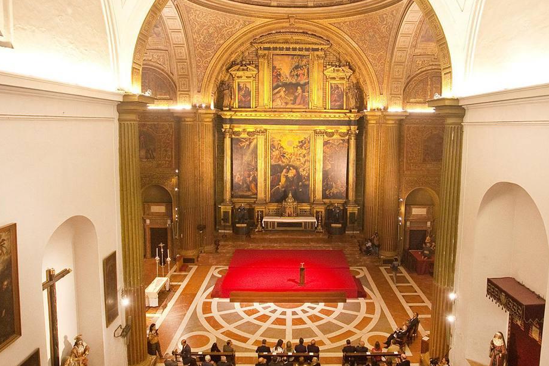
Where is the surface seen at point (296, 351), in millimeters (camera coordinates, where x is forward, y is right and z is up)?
(10222, 600, -4392)

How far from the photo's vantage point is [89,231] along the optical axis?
8.17 meters

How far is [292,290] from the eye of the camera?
14411 millimetres

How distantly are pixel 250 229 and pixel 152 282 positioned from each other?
6.46 metres

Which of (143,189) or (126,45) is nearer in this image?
(126,45)

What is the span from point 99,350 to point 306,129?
14.5m

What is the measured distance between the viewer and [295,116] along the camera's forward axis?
66.6 ft

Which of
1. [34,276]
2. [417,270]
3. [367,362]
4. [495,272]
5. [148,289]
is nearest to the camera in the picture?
[34,276]

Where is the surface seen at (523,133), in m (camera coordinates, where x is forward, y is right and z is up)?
(6.21, 4.29, 0.86)

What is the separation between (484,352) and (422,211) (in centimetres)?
1080

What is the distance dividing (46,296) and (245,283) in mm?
7964

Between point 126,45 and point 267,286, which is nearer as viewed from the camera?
point 126,45

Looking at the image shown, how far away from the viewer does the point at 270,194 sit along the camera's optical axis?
829 inches

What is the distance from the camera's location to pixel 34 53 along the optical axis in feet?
20.8

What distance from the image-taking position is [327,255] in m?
17.9

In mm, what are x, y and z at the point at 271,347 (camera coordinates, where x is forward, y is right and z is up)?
(11428, -43, -4766)

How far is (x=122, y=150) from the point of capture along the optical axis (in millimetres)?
8810

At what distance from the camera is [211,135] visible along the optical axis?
61.4ft

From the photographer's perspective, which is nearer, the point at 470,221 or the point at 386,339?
the point at 470,221

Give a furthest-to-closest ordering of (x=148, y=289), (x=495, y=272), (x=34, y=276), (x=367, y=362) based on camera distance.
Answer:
(x=148, y=289)
(x=367, y=362)
(x=495, y=272)
(x=34, y=276)

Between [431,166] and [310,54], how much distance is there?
8579 millimetres

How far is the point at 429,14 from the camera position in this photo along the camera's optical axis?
8515mm

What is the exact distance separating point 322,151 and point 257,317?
10.0 meters
